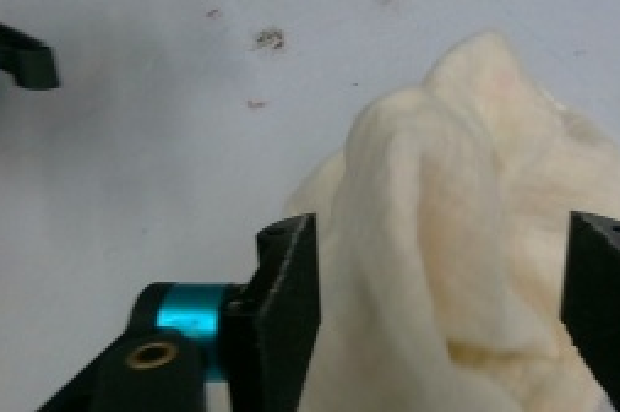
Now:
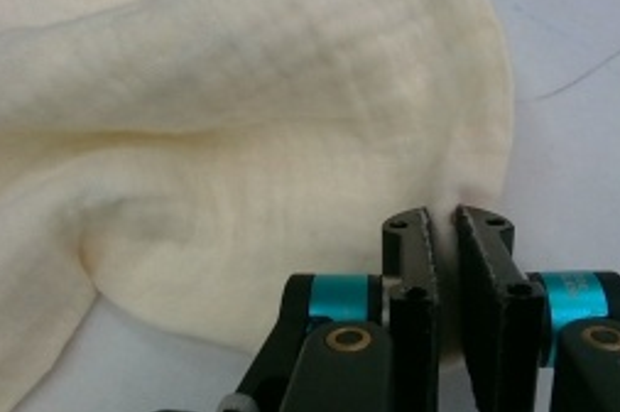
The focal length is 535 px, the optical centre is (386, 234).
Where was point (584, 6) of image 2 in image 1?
out of view
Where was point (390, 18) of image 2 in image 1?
out of view
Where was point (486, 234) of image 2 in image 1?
on the gripper
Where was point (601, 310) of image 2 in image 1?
on the gripper
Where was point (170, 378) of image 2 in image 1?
out of view
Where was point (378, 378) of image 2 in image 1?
on the gripper
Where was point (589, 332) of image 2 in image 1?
on the gripper
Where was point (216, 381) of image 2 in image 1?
out of view
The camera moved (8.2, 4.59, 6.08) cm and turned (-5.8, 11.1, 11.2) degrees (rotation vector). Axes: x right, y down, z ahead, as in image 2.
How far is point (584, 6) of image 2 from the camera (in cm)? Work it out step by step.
In image 1: out of view, so can't triangulate
Depth by eye ≈ 14.9 cm
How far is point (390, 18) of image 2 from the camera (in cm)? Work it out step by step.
In image 1: out of view, so can't triangulate
Depth by eye ≈ 12.7 cm
